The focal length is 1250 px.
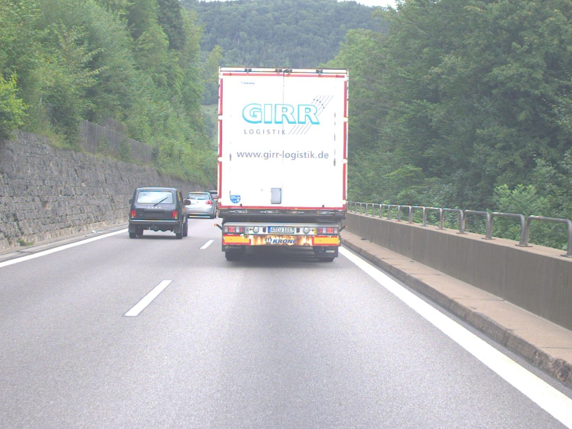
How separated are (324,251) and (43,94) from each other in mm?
14900

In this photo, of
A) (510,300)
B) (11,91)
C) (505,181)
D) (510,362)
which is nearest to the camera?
(510,362)

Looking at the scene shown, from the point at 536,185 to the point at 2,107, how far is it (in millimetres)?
21896

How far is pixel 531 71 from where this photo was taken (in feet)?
148

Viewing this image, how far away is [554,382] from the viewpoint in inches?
403

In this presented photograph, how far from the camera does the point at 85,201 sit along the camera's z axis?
4201 cm

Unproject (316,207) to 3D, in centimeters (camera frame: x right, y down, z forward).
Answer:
(58, -13, 2387)

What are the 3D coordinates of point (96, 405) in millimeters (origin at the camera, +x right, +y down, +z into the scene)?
(-1324, 1323, 8749)

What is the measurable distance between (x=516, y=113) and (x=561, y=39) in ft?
15.6

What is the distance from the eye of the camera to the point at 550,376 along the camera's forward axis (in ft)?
34.3

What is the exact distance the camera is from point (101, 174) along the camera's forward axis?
47.4 metres

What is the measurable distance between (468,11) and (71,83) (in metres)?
23.0

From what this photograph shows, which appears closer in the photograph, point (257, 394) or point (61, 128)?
point (257, 394)

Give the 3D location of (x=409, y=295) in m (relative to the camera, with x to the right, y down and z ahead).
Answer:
(1.84, 1.19, 18.52)

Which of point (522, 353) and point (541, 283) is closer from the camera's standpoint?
point (522, 353)

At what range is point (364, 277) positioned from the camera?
22.1 m

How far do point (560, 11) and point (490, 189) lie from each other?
23.3 ft

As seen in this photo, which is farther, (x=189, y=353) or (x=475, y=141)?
(x=475, y=141)

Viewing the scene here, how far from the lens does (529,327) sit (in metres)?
13.0

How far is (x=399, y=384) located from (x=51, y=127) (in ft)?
101

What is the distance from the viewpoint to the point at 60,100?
42.4 m

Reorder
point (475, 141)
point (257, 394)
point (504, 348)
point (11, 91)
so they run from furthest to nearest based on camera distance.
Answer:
point (475, 141), point (11, 91), point (504, 348), point (257, 394)

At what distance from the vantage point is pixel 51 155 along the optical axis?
3740cm
